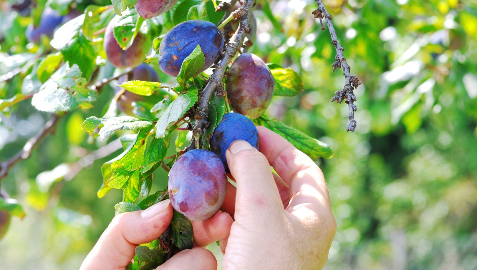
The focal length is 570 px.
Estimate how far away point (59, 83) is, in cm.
40.3
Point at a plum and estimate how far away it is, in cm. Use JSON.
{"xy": [198, 184], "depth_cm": 29.4}
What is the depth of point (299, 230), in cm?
31.3
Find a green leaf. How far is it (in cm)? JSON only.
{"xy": [297, 138], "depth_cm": 39.0}
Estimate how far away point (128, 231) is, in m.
0.320
